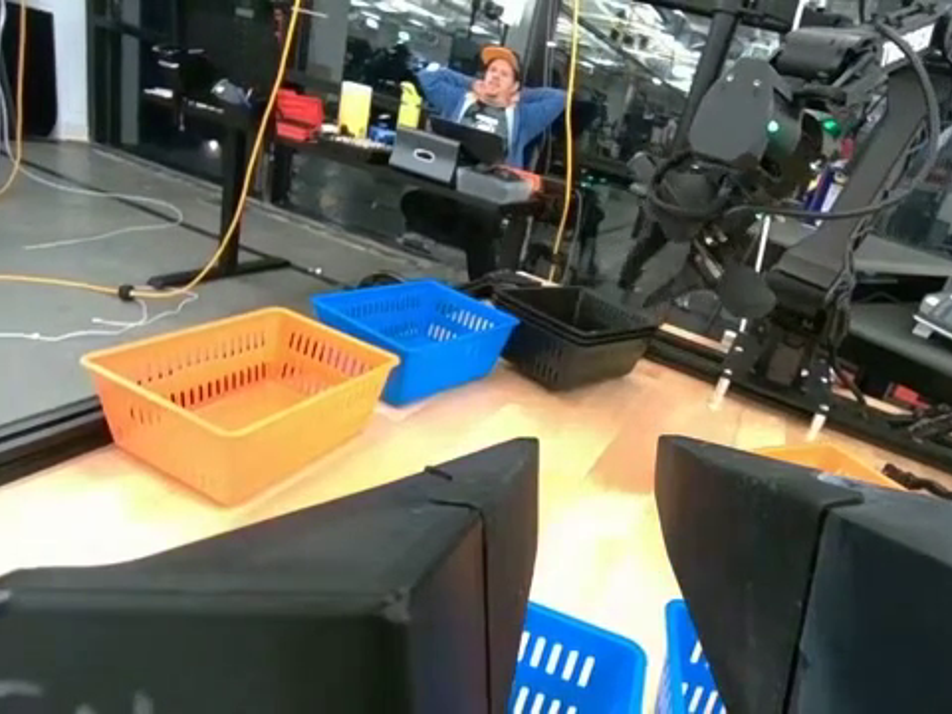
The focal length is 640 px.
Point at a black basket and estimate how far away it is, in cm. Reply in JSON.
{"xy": [578, 350], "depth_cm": 58.7}
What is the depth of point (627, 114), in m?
2.72
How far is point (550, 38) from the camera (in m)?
2.64
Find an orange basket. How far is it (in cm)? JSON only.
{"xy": [238, 395], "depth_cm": 46.7}
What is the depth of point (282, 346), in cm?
49.2
